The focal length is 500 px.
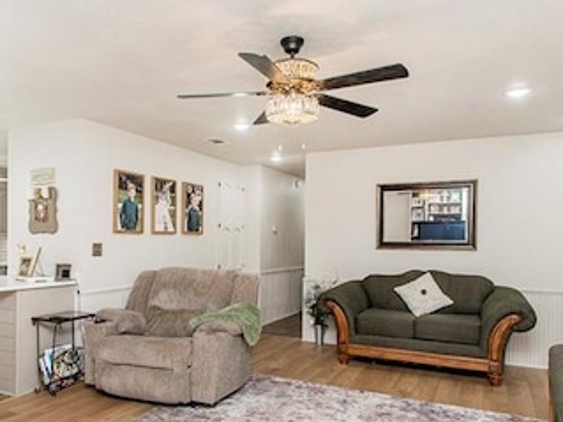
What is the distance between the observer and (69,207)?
4.66 meters

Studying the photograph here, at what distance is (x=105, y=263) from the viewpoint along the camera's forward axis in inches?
192

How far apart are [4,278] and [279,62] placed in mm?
3671

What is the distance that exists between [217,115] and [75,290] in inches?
84.5

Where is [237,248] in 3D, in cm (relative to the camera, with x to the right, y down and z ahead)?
(-69, 58, 739)

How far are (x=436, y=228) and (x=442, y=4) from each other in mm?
3784

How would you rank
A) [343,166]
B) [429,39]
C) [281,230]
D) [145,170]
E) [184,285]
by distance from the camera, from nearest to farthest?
[429,39], [184,285], [145,170], [343,166], [281,230]

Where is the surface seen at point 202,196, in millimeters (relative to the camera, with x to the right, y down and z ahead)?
(-1085, -172, 6578)

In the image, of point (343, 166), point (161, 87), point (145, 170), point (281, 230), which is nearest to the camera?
point (161, 87)

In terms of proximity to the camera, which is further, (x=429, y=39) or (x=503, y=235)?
(x=503, y=235)

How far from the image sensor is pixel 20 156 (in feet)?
16.3

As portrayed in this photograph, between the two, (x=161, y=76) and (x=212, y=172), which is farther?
(x=212, y=172)

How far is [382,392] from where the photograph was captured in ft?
14.1

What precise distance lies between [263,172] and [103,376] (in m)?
4.56

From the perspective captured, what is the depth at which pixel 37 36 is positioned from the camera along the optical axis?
277 cm

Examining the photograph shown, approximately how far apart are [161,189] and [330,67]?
305cm

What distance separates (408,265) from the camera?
240 inches

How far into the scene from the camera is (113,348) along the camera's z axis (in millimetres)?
3818

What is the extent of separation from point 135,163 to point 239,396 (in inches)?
108

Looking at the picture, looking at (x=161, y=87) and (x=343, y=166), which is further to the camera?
(x=343, y=166)

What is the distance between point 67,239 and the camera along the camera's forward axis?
4.67m

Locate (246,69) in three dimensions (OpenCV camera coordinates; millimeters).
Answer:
(-251, -923, 3357)

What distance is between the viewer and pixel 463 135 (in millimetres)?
5655
